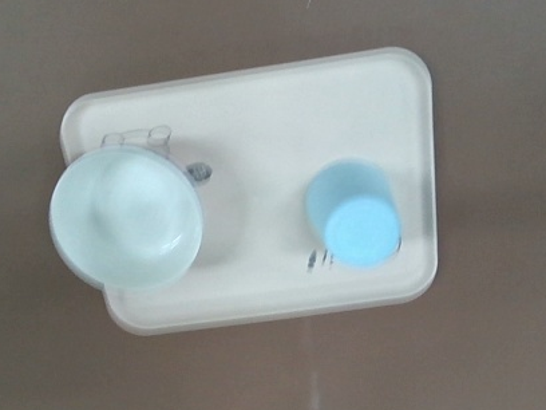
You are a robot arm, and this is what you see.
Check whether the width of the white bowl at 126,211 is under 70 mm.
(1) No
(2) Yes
1
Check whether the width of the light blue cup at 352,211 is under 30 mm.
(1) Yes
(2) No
2
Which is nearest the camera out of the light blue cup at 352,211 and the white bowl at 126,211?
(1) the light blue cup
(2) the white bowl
1
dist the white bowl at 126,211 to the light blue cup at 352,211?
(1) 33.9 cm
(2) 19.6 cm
2
